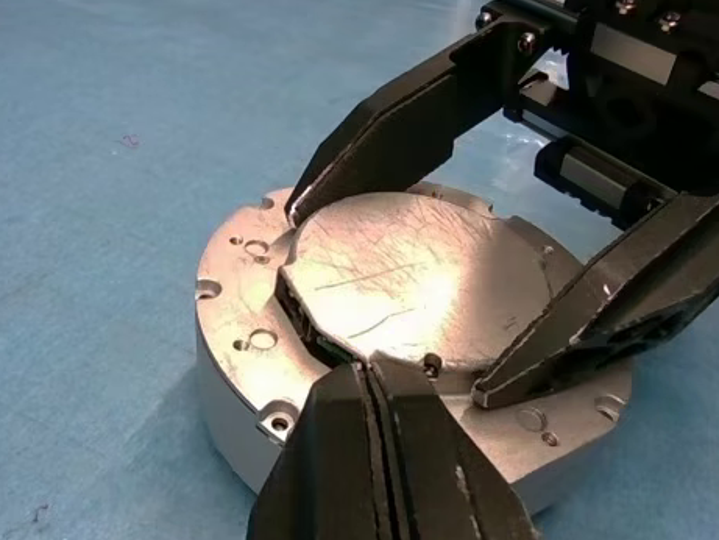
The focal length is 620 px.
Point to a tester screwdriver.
Not in the image.
Of the motor housing at pixel (237, 365) and pixel (145, 476), which has the smaller depth?
motor housing at pixel (237, 365)
Please report the distance between the lens and pixel (604, 539). Give it in millimetres. Roughly is fine. Leave out the unit.
137
Which has the larger depth value, pixel (262, 245) or pixel (368, 28)?
pixel (368, 28)
